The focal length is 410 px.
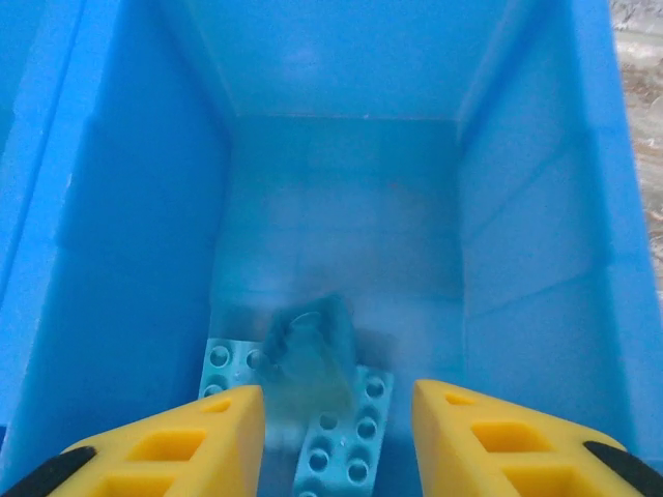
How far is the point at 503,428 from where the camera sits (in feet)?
0.23

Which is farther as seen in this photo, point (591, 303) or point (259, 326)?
point (259, 326)

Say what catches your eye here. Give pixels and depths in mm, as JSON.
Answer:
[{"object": "light blue plastic brick", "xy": [344, 440], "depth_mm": 165}]

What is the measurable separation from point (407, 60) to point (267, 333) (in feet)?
0.47

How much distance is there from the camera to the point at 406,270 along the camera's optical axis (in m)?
0.20

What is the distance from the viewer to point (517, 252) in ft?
0.47

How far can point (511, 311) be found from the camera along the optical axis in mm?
146

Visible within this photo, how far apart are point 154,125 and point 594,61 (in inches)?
5.42

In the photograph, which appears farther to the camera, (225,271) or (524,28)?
(225,271)

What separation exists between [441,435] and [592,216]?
2.74 inches

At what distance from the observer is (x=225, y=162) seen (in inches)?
8.44

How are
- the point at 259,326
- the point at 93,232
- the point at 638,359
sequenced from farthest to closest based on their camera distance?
the point at 259,326
the point at 93,232
the point at 638,359

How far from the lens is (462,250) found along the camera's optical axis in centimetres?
20.5

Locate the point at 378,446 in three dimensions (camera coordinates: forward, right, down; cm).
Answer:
(16.4, 1.9, 8.1)

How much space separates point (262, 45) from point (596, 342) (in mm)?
169

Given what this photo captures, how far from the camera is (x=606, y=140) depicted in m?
0.10

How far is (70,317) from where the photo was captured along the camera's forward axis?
0.337 feet

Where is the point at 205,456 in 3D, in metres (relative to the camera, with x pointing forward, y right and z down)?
(0.061, -0.019, 0.032)
